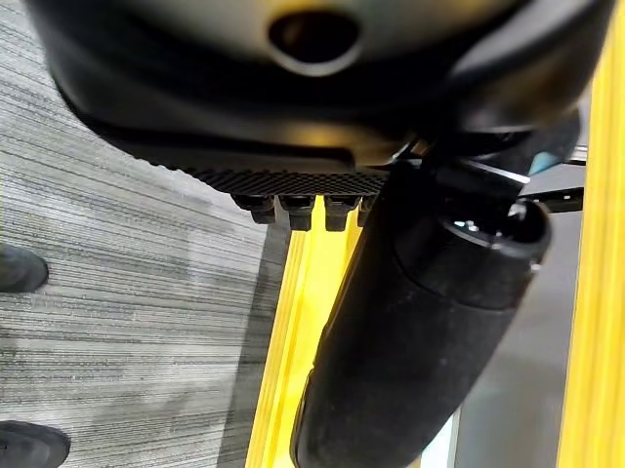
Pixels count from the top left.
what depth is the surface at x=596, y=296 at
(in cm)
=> About 17.8 centimetres from the camera.
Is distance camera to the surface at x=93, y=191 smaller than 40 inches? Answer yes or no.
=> yes
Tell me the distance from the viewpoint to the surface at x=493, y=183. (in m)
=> Somewhere near 0.069 metres.
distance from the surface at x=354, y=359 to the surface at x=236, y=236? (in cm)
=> Around 57.4 centimetres.
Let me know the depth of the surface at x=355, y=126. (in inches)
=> Roughly 2.3 inches from the viewpoint.
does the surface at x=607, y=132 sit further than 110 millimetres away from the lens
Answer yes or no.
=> yes
